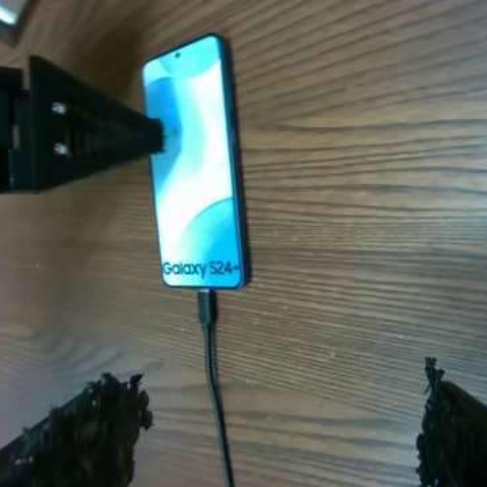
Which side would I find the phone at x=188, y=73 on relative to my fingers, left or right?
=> Looks like left.
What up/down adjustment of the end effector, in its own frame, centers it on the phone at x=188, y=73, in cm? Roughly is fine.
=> Move 5 centimeters up.
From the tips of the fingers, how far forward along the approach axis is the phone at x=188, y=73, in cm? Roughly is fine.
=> About 22 centimeters along the axis.
